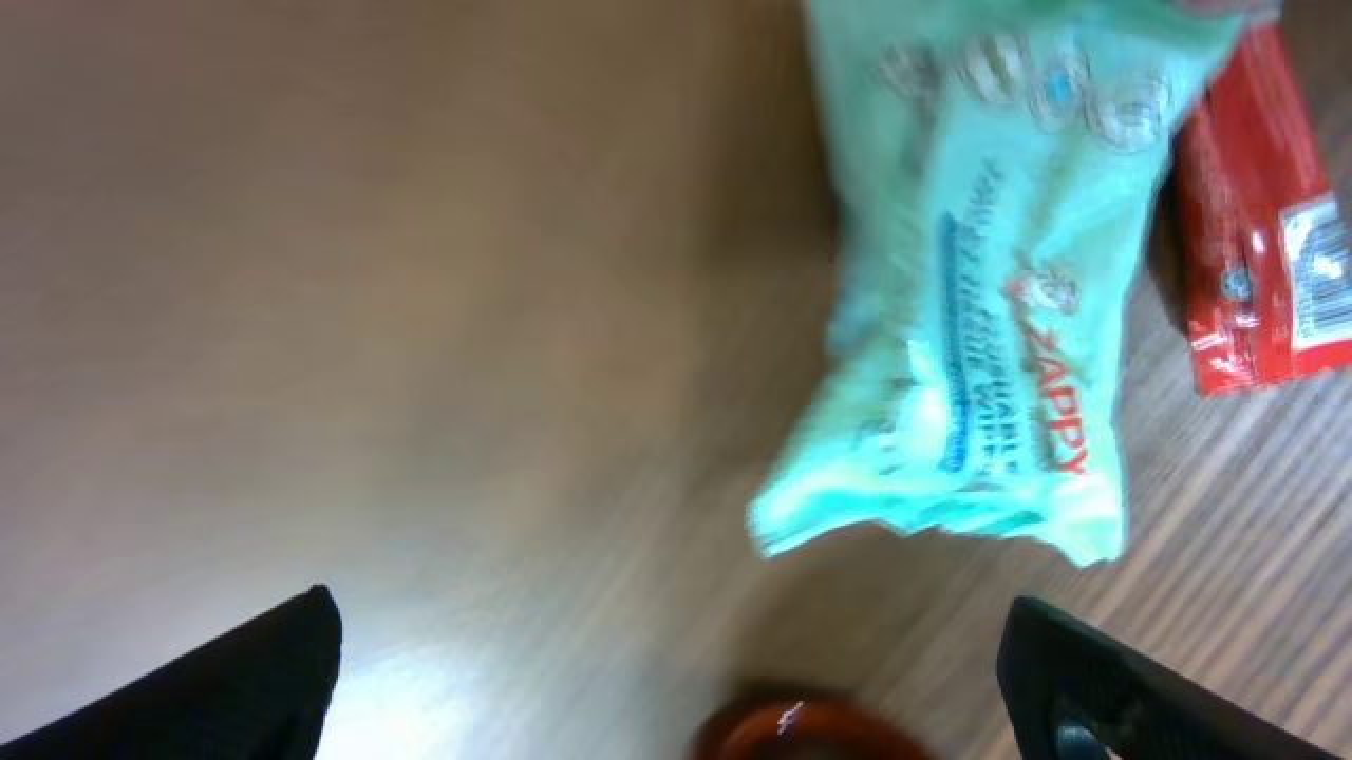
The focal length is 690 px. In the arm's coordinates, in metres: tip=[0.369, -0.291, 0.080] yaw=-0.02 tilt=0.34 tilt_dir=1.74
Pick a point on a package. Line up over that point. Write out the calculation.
Package: at (1264, 231)
Where the gripper would land: (691, 479)
Gap right in the picture ≈ 0.126 m
Gap up in the picture ≈ 0.063 m
Picture right, in the arm's axes = (cos(yaw), sin(yaw)) = (cos(-0.02), sin(-0.02)) = (1.000, -0.020)
Picture up, in the arm's axes = (-sin(yaw), cos(yaw)) = (0.020, 1.000)
Move = gap right * picture right + gap up * picture up = 0.126 * (1.000, -0.020) + 0.063 * (0.020, 1.000) = (0.127, 0.060) m
Target = tip + move = (0.369, -0.291) + (0.127, 0.060) = (0.496, -0.231) m
Length of the move = sqrt(0.127^2 + 0.060^2) = 0.140 m
Already lined up (within 0.02 m)? 0.140 >= 0.02, so no
